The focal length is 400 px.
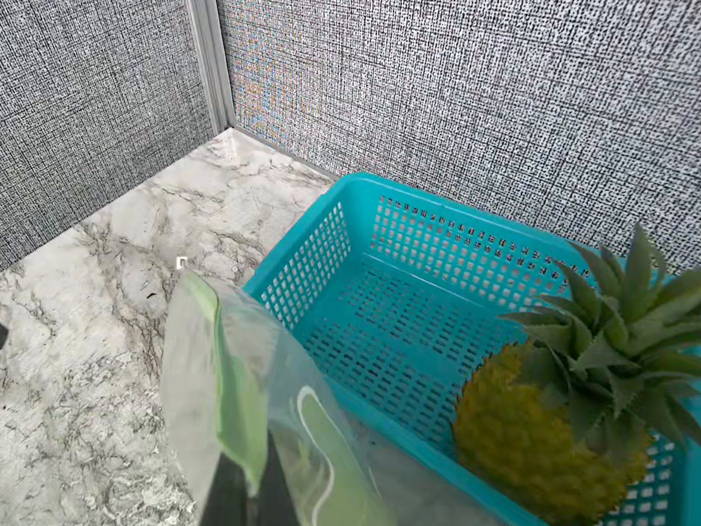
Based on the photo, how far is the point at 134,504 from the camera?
375 millimetres

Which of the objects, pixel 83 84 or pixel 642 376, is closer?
pixel 642 376

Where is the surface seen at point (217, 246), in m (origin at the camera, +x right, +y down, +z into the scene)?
(-0.211, -0.024, 0.600)

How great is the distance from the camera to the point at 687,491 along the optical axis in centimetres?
33.7

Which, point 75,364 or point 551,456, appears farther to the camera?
point 75,364

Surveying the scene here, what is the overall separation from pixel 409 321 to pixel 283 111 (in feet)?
1.467

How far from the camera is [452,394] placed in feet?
1.577

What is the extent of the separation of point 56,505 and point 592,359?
0.469 metres

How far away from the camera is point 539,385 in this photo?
0.307 metres

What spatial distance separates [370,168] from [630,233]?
1.090 ft

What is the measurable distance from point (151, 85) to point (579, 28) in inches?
25.28

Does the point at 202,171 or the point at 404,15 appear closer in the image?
the point at 404,15

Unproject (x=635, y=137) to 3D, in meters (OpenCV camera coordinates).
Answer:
(0.268, -0.118, 0.466)

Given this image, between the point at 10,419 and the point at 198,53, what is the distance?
65.7 centimetres

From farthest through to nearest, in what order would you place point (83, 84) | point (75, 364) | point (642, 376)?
point (83, 84), point (75, 364), point (642, 376)

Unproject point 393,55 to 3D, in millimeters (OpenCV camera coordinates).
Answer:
(54, -266, 557)

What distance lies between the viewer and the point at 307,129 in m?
0.731

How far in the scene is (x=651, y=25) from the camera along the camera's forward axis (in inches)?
16.00

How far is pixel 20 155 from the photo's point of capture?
0.536 meters

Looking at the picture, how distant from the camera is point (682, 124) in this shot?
17.33 inches

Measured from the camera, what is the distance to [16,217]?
57.4 cm

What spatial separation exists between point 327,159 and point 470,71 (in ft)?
0.963

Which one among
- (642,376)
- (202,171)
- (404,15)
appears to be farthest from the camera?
(202,171)
